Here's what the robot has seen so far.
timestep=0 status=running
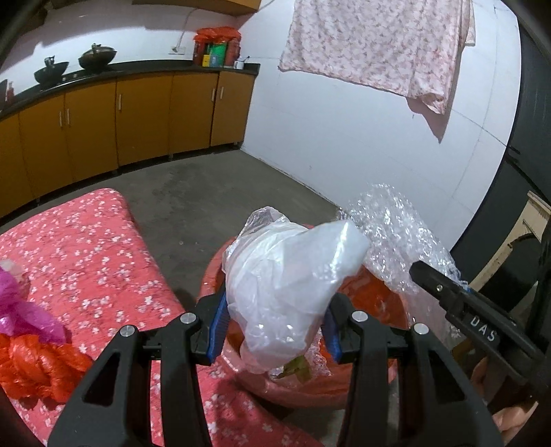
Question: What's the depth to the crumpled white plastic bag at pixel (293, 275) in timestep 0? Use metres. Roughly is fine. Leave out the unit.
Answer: 0.08

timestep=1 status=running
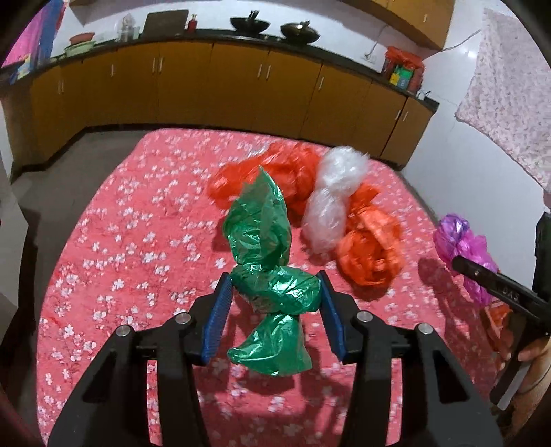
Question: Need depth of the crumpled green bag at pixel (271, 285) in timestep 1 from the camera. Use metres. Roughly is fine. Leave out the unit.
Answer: 0.10

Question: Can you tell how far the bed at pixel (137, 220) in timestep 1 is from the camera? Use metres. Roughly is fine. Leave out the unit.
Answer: 0.18

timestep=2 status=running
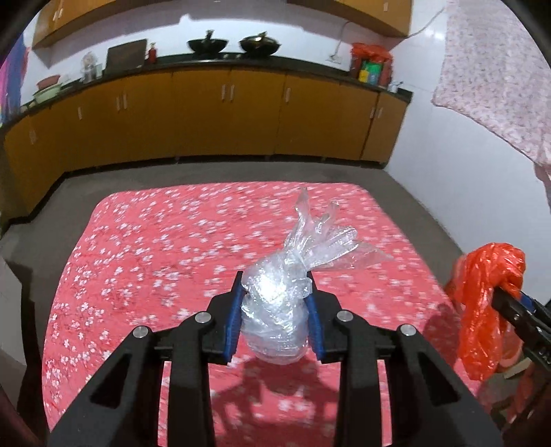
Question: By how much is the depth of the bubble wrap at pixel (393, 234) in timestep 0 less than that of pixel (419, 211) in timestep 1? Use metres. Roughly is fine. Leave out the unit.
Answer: 0.18

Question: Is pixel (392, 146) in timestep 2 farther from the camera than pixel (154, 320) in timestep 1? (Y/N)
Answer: Y.

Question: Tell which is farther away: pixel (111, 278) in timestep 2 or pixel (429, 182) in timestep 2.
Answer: pixel (429, 182) in timestep 2

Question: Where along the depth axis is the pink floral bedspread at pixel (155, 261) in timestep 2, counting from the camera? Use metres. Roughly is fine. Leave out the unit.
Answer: 0.23

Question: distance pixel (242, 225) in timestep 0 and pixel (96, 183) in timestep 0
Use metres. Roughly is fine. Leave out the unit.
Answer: 1.15

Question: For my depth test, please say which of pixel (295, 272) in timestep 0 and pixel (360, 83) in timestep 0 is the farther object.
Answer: pixel (360, 83) in timestep 0

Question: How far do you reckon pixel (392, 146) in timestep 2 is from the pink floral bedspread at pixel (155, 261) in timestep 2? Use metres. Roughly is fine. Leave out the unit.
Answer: 2.09

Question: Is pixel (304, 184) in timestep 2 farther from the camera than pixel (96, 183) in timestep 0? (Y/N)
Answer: N.

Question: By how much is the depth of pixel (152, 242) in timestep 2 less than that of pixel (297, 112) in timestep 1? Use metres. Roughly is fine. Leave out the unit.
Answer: 1.15

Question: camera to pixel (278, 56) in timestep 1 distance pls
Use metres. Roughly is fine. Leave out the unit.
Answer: 1.09

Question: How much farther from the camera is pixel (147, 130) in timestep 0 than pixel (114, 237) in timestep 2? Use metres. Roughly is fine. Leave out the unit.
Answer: 0.95

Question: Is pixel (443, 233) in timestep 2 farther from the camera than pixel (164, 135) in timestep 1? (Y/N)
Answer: Y.

